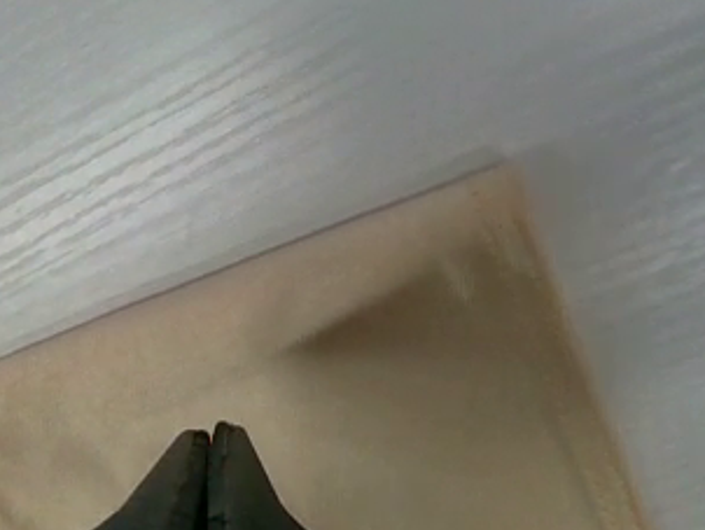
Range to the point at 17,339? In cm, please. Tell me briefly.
The camera is separated from the point at 17,339 by 17.9 cm.
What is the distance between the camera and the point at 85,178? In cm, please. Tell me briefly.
From the lens, the point at 85,178 is about 16.8 cm away.
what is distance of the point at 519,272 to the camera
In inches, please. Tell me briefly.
Along the camera's viewing axis, the point at 519,272 is 6.4 in out.
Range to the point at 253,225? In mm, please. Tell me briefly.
Seen from the camera, the point at 253,225 lies at a depth of 166 mm.
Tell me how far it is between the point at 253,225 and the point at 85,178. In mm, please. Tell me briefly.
The distance separating the point at 253,225 and the point at 85,178 is roughly 33 mm.
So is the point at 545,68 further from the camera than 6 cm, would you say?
yes
